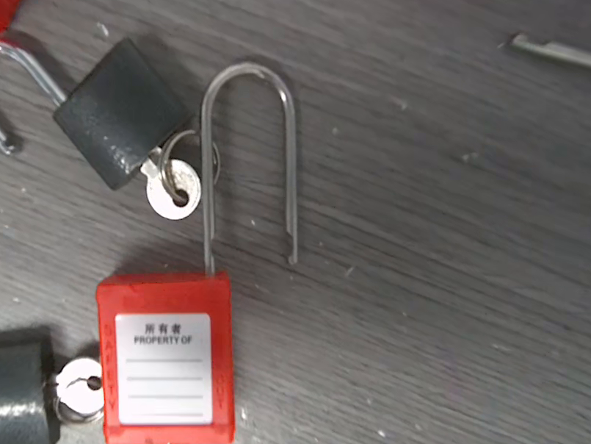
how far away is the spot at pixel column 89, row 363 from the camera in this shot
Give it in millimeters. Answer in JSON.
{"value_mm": 148}
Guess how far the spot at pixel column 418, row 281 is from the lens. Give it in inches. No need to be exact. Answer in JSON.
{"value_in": 7}
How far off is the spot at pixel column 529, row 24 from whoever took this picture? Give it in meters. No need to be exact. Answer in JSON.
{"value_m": 0.16}
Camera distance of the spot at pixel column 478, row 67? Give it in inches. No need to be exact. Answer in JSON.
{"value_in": 6}
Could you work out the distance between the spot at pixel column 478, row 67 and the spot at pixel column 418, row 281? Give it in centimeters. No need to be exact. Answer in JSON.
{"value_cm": 6}
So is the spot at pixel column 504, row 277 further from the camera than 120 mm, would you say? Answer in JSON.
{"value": true}
